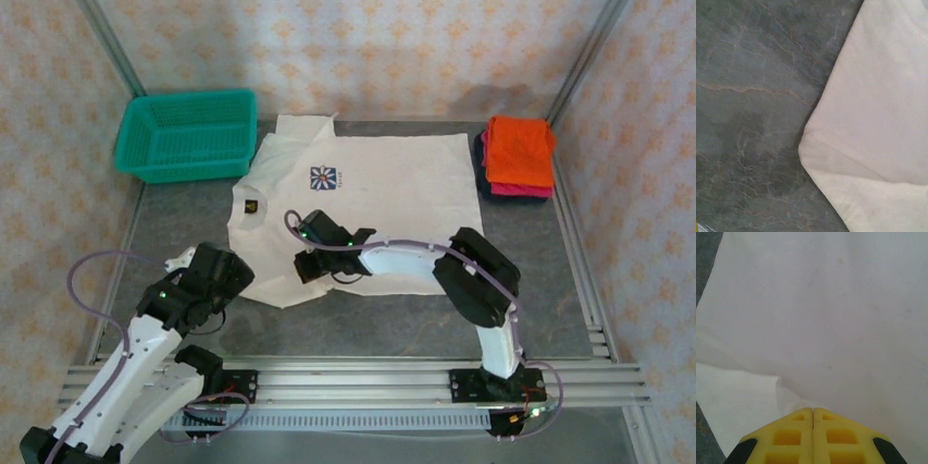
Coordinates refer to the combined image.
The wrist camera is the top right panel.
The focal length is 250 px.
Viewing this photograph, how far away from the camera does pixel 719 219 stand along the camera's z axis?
180 millimetres

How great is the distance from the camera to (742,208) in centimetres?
18.4

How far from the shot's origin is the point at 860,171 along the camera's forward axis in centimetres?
21.0

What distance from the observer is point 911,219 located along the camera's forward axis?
217 millimetres

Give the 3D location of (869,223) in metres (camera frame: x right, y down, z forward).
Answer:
(0.049, 0.091, 0.206)

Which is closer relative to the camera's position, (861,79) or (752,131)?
(752,131)

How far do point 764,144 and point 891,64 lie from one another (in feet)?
0.428

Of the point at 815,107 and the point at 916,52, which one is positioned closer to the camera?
the point at 815,107

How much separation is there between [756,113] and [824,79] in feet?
0.199

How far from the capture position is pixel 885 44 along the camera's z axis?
0.729 feet

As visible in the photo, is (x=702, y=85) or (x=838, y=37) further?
(x=838, y=37)

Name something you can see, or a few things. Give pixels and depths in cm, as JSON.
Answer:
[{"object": "white t-shirt", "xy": [921, 116], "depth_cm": 22.9}]

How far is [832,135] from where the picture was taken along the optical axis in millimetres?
205

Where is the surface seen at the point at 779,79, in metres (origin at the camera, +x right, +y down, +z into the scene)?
(-0.025, -0.028, 0.196)

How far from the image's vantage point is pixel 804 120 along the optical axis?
0.200 metres

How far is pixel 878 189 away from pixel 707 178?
137 millimetres

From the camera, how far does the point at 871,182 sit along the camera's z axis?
207mm

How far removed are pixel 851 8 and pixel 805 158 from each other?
13.2 cm
